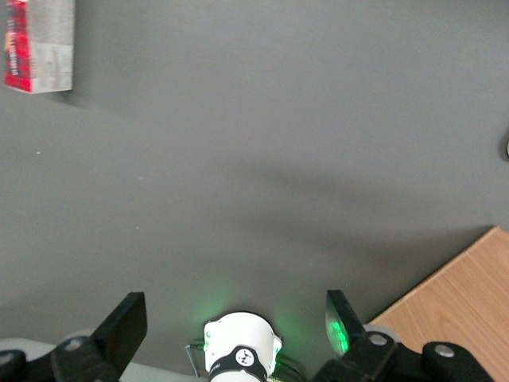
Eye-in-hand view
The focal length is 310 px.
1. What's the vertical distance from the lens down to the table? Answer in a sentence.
The camera is at 55.7 centimeters.
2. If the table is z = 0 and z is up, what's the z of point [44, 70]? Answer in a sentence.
Its height is 6.1 centimeters.
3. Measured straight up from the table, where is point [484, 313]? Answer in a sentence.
Its height is 13.6 centimeters.
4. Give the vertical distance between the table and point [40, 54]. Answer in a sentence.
It's 6.5 centimeters up.
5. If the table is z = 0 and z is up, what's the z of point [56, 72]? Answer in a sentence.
Its height is 3.3 centimeters.
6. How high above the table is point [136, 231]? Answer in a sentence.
Its height is 0.0 centimeters.
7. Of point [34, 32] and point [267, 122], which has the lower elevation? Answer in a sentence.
It's point [267, 122].
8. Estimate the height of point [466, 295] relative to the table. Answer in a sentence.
It's 9.0 centimeters up.
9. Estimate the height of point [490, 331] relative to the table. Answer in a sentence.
Its height is 16.5 centimeters.
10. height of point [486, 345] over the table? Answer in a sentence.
Its height is 17.9 centimeters.
